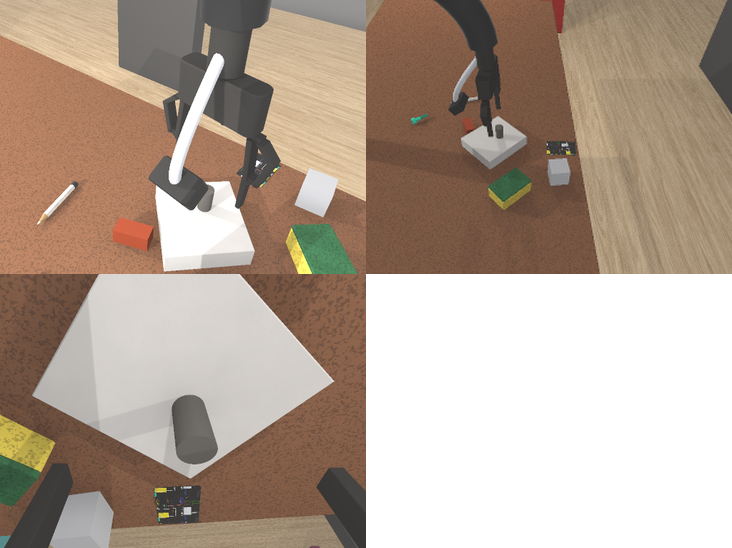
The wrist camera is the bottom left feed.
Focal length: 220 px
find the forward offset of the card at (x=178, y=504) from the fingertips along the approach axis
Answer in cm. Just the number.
10

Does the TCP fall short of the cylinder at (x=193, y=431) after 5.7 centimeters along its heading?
no

